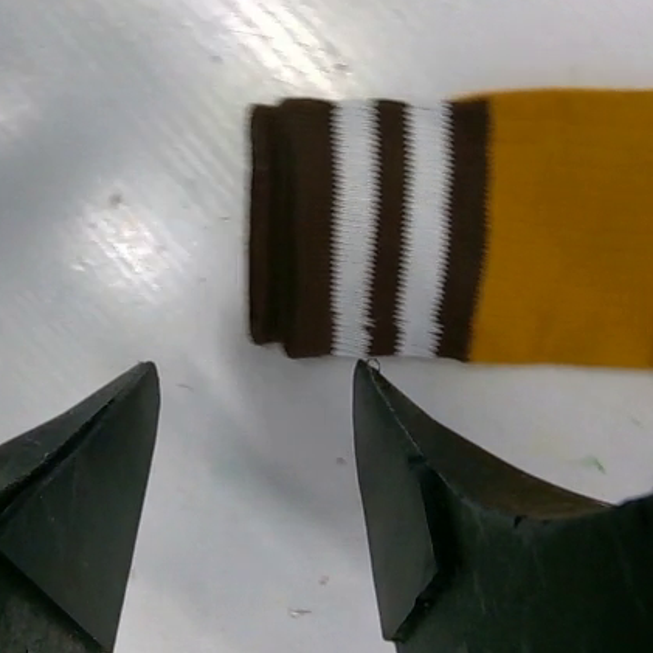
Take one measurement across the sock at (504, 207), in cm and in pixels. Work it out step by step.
Physical size ≈ 7.7 cm
Endpoints: (503, 362), (506, 94)
Size in the image = √((506 - 503)² + (362 - 94)²) = 268 px
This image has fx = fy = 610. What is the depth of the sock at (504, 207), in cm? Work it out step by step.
Distance = focal length × physical size / size in the image = 610 × 7.7 / 268 = 17.5 cm
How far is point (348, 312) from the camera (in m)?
0.181
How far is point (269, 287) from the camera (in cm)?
18.2
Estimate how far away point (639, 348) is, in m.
0.176
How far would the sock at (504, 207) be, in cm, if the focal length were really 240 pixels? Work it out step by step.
Distance = focal length × physical size / size in the image = 240 × 7.7 / 268 = 6.9 cm
